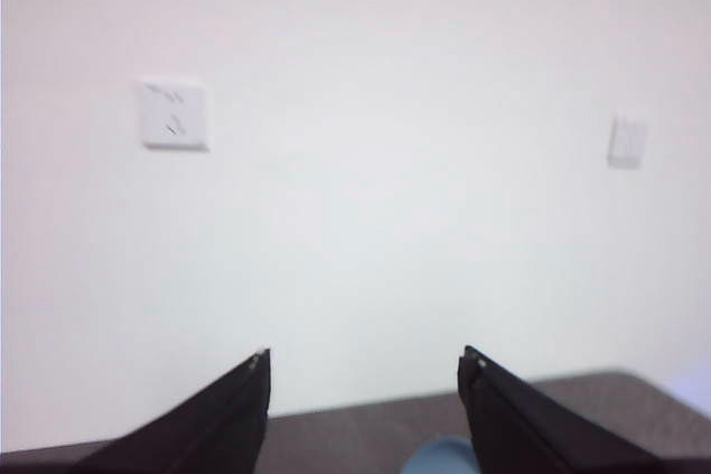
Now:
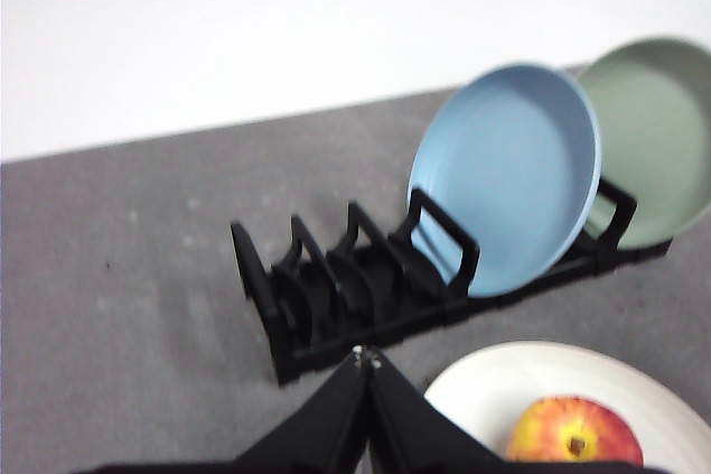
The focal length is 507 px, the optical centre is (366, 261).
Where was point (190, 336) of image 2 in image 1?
out of view
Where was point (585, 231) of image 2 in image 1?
out of view
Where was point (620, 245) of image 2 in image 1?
out of view
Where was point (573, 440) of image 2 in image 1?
out of view
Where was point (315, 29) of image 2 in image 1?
[327, 354]
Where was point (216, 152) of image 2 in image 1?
hidden
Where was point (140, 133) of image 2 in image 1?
hidden
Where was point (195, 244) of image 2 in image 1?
out of view
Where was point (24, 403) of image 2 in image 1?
out of view
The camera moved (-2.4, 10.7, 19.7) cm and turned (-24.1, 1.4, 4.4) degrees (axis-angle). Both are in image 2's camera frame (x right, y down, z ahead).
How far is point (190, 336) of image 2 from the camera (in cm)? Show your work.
Match in image 1: out of view, so can't triangulate
Estimated depth ~ 42.7 cm
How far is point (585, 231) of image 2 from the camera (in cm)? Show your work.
Match in image 1: out of view, so can't triangulate
Estimated depth ~ 50.2 cm
